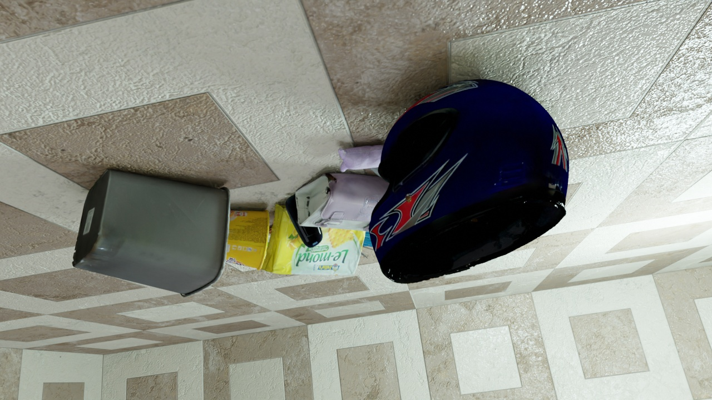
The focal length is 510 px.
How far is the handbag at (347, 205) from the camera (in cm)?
106.1
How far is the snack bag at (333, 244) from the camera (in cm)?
118.6
